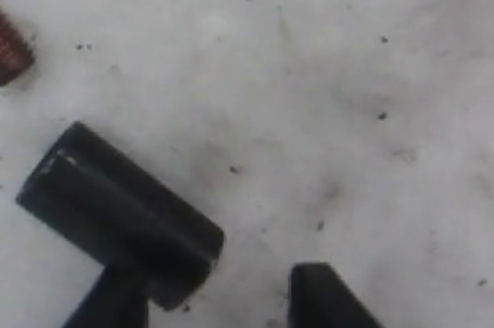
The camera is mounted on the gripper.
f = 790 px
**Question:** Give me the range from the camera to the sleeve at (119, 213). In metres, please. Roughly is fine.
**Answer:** 0.13 m

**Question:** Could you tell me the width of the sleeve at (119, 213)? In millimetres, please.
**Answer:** 17 mm

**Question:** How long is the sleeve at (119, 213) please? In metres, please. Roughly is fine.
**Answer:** 0.03 m

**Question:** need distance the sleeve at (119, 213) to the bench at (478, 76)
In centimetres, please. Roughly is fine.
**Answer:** 7 cm

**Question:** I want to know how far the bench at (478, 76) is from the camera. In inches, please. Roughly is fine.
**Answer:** 6 in

